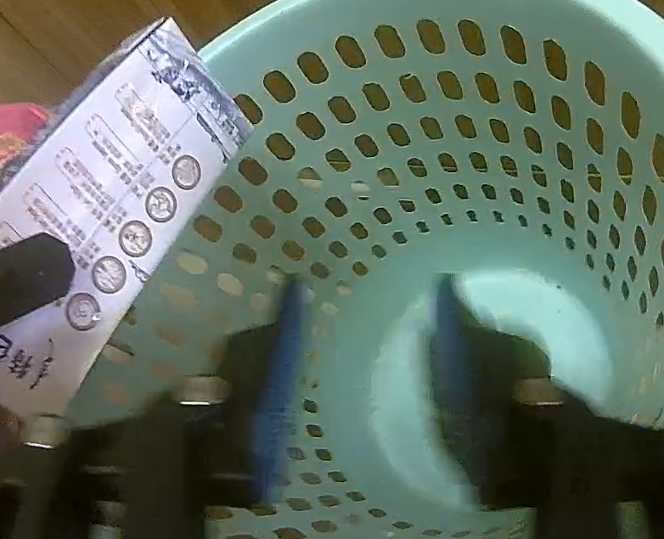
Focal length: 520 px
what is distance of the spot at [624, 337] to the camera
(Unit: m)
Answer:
0.272 m, roughly.
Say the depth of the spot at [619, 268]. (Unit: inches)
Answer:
It's roughly 9.6 in from the lens.
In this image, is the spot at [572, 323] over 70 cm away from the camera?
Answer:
no
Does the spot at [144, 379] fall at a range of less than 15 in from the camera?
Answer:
yes
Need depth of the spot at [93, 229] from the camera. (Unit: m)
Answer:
Roughly 0.148 m.
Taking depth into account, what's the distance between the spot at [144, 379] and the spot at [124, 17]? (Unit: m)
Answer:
It comes to 0.298 m.
